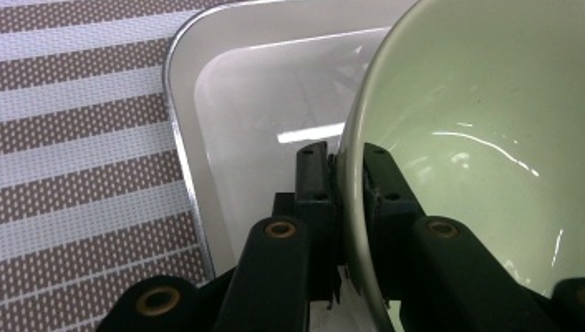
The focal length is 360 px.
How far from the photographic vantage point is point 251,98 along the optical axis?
13.5 centimetres

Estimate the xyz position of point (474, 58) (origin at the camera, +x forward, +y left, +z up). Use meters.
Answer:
(0.111, -0.058, 0.034)

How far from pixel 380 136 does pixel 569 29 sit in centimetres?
6.1

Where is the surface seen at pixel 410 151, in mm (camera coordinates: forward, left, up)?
(130, -43, 5)

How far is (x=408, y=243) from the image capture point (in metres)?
0.071

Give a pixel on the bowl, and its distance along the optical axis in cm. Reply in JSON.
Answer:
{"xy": [517, 118], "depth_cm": 13.0}

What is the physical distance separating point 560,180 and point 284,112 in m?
0.106

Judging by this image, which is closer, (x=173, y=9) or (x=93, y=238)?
(x=93, y=238)

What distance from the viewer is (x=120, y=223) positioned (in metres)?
0.118

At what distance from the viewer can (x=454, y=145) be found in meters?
0.135

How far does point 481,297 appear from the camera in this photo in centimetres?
5.2

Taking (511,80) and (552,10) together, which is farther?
(511,80)

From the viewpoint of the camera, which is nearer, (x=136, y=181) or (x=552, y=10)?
(x=552, y=10)

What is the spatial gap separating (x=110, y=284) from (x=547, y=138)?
158 mm

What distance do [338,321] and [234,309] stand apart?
0.071m

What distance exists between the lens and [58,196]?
4.59 inches

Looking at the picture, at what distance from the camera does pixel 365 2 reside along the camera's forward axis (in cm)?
15.2

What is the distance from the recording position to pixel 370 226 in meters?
0.075

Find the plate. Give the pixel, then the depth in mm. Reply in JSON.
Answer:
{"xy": [254, 103], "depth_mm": 135}
